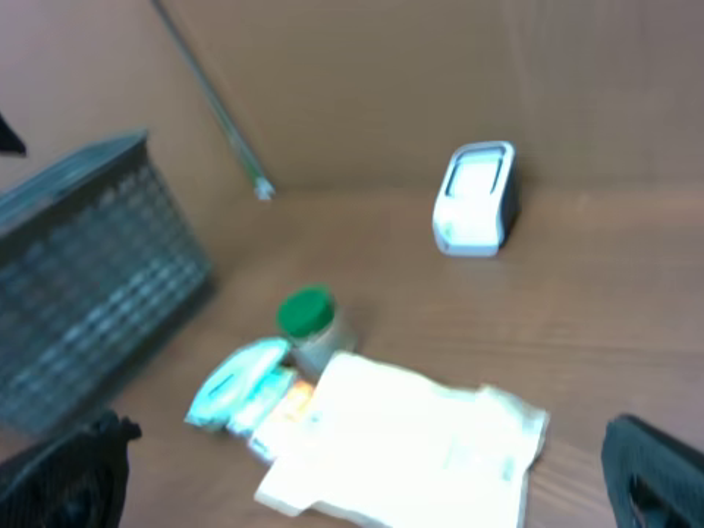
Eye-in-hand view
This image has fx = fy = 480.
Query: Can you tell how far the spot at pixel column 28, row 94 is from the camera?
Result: Estimated at 849 millimeters.
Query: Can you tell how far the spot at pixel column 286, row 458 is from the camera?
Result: Estimated at 459 millimeters.
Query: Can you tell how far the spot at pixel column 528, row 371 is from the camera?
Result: Estimated at 441 millimeters.
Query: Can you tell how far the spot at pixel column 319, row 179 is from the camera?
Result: Estimated at 1012 millimeters.
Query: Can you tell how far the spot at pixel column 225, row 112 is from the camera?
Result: Estimated at 1051 millimeters.
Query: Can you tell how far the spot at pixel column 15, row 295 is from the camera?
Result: Estimated at 582 millimeters.
